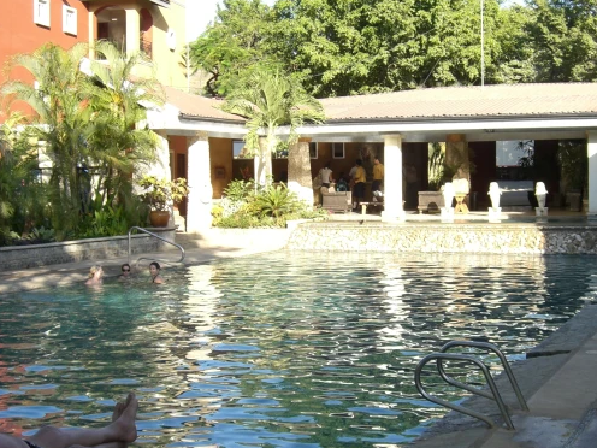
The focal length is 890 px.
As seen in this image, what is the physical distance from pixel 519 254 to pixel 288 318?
36.5 feet

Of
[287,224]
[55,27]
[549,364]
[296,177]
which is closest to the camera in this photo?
[549,364]

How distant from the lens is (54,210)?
20.5 m

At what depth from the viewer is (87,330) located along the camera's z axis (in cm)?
1197

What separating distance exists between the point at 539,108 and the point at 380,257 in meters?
7.41

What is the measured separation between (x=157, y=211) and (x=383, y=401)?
16957mm

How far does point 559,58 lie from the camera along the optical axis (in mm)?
41880

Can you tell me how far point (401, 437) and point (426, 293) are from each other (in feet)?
27.1

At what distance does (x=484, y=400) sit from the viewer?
7259mm

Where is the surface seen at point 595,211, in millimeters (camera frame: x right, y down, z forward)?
(8385, -358, 24994)

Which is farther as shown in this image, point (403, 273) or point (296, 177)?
point (296, 177)

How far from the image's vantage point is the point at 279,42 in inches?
1641

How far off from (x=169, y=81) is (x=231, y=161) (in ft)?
36.8

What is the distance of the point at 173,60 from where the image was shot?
44495 mm

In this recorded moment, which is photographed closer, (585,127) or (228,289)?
(228,289)

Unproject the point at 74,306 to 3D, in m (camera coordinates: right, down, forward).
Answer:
(-3.50, 1.29, 14.02)

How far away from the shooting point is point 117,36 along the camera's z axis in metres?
41.4

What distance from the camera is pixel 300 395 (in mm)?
8341

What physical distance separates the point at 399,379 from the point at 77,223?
14065 millimetres

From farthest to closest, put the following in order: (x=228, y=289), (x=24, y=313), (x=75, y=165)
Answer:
(x=75, y=165) → (x=228, y=289) → (x=24, y=313)

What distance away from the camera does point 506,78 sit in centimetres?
4318

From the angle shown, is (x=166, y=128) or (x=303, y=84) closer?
(x=166, y=128)

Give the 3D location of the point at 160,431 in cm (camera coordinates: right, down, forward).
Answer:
(-112, 168, 725)
